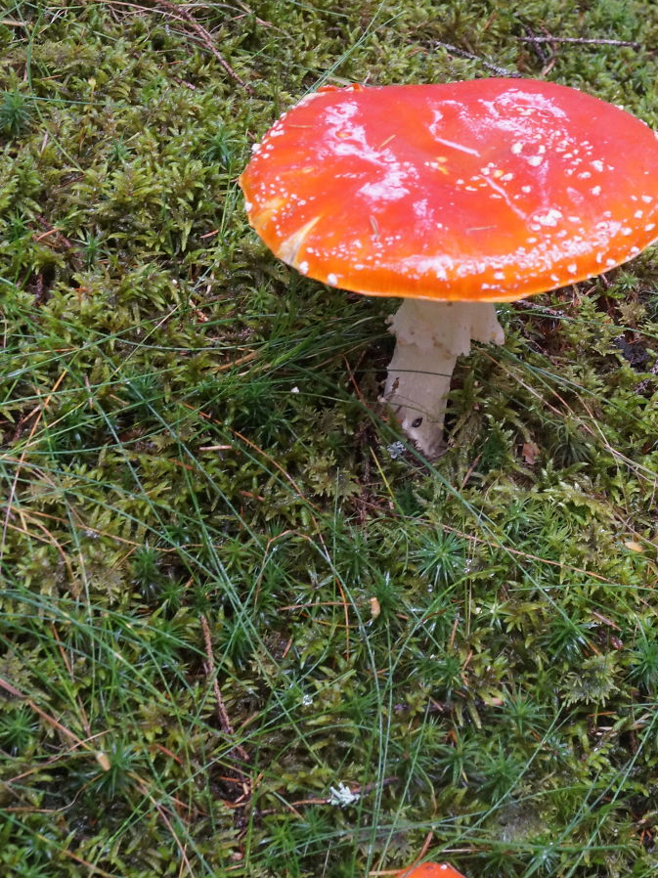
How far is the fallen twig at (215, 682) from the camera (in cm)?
65.1
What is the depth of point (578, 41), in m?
0.977
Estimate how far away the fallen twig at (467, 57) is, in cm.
96.6
